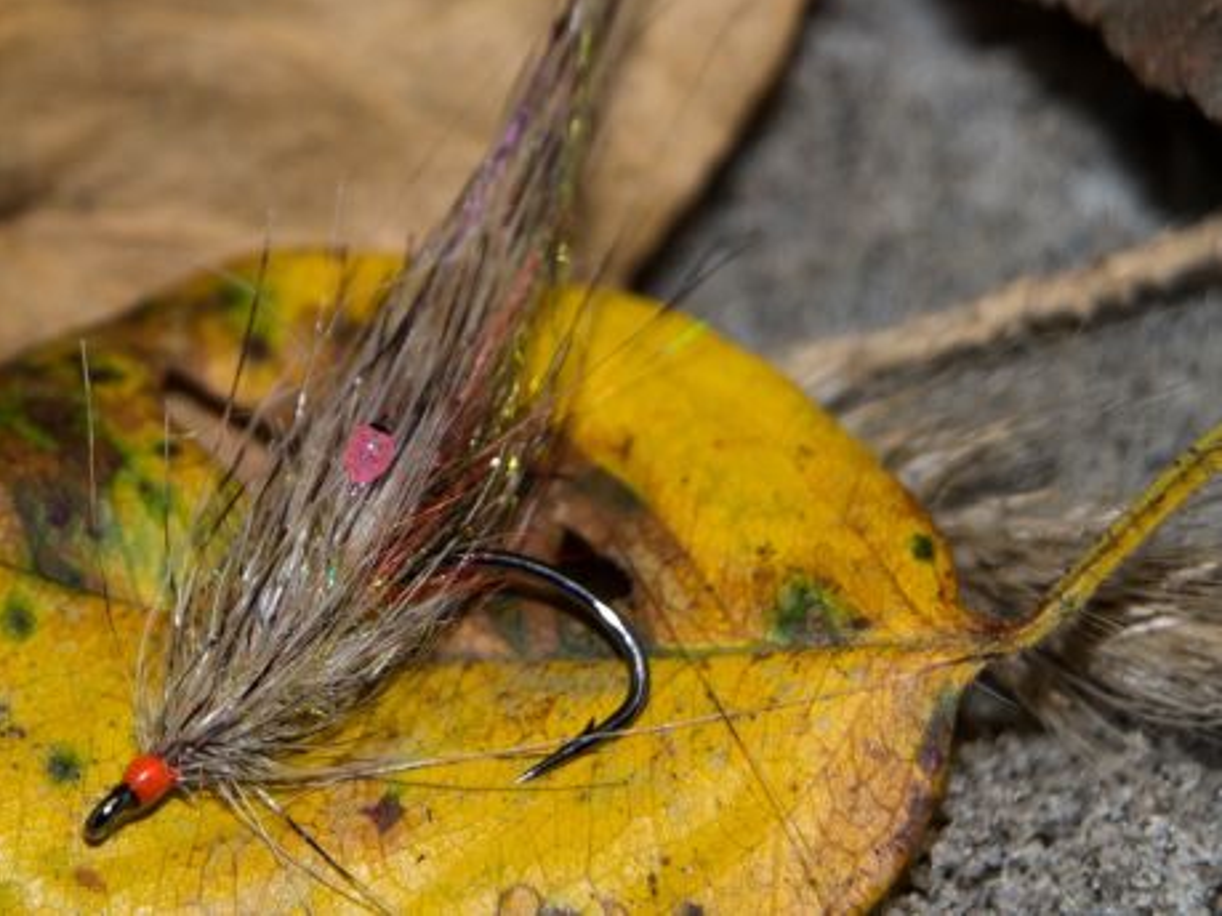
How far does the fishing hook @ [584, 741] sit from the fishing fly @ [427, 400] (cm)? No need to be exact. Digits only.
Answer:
2
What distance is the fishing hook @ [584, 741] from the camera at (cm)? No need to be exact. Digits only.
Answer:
17
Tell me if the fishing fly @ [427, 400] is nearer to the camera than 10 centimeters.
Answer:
no
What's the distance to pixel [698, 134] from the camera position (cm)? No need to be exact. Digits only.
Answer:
21
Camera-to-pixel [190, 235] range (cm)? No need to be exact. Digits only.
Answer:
21
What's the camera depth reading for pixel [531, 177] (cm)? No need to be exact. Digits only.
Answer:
19
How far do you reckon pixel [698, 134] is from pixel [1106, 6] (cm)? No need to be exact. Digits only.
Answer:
3
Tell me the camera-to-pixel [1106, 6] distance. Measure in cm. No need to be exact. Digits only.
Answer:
20
